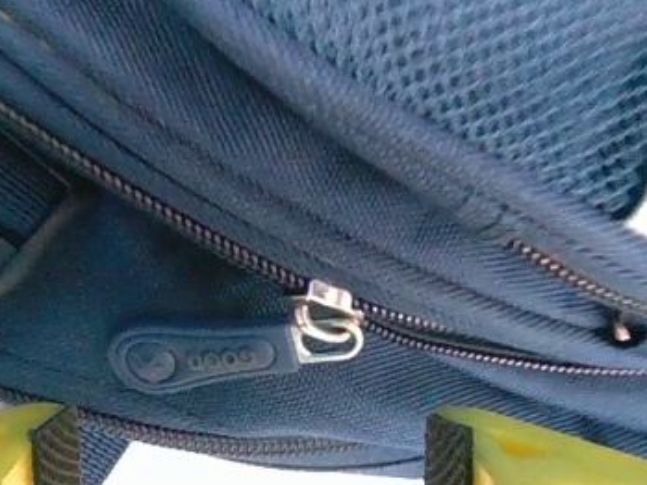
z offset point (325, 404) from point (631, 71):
3.2 centimeters.
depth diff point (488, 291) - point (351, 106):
2.3 centimeters.
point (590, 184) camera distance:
8.9 centimeters.
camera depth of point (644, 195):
9.1 centimeters.
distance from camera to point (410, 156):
8.3 centimeters.
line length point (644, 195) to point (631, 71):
1.5 centimeters.
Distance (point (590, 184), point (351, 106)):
3.2 centimeters.
